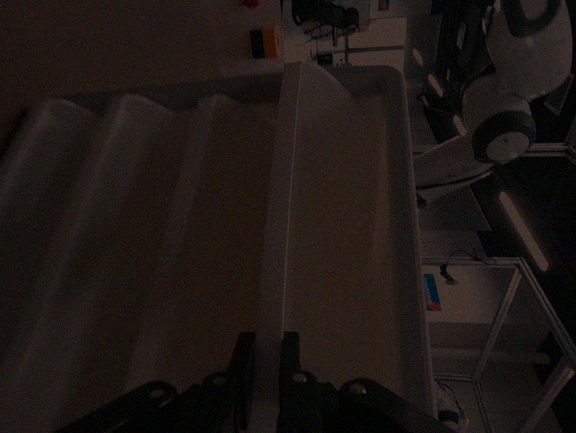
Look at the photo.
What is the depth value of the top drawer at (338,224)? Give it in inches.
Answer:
14
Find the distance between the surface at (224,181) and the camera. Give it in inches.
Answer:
10
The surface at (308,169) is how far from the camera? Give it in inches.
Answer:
10
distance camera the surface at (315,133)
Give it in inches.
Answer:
10
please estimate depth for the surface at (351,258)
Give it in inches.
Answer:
16
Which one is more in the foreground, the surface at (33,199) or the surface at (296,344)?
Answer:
surface at (296,344)
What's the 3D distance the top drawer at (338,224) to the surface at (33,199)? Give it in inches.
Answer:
10
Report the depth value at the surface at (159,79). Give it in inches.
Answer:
18
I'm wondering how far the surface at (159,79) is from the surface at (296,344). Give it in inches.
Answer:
17
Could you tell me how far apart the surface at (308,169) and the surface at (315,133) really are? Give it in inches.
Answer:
1
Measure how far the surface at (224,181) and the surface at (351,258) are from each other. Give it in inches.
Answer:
8
